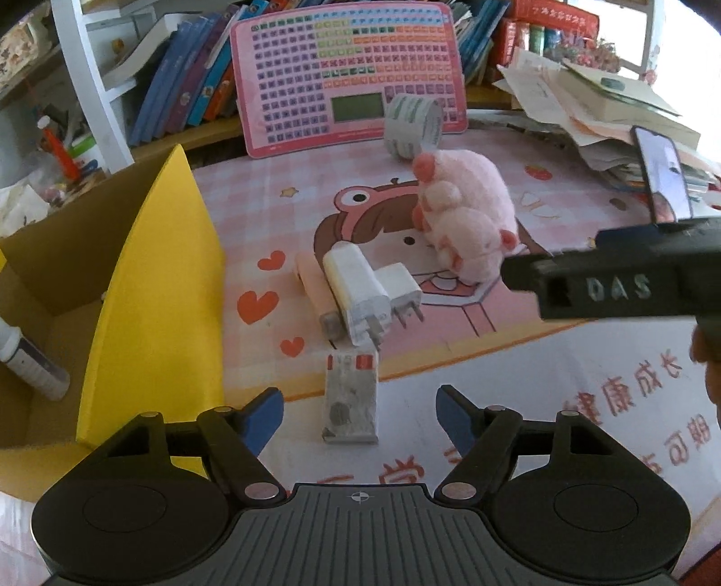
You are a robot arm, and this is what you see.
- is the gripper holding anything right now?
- no, its fingers are open and not gripping anything.
- Give me the depth of the spot at pixel 450,344. Give it in metres.
- 0.219 meters
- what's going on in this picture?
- a black two-fingered gripper is over a desk with a pink cartoon mat, where there are some white plug chargers, a pink plush toy, a yellow box and books at the back.
- Kindly provide the distance between the point seen at 350,399 and the spot at pixel 344,402. Give it in metres.
- 0.004 meters
- Which one is closer to the lens, the pink cartoon-printed worktop mat seen at 496,360 or the spot at pixel 398,210, in this image?
- the pink cartoon-printed worktop mat seen at 496,360
- Need the closer of the spot at pixel 603,135 and the point seen at 350,399 to the camera.
- the point seen at 350,399
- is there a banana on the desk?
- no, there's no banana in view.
